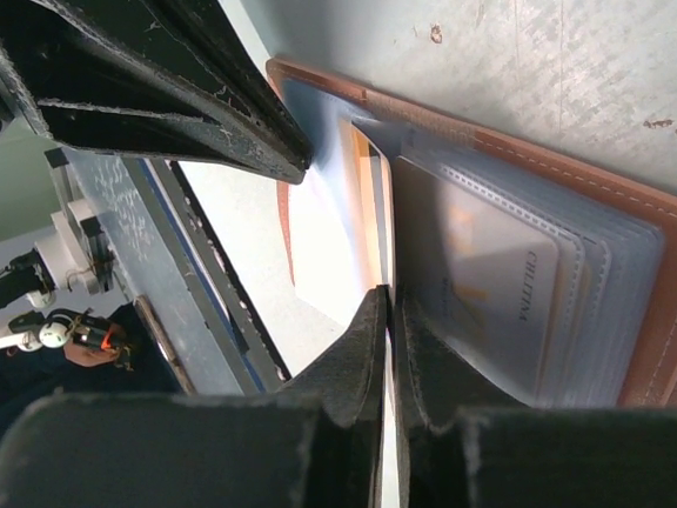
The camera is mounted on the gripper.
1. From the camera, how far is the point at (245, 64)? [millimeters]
~152 millimeters
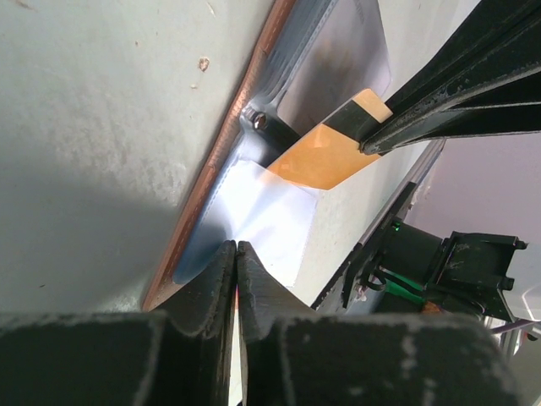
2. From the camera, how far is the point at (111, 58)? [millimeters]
~80 millimeters
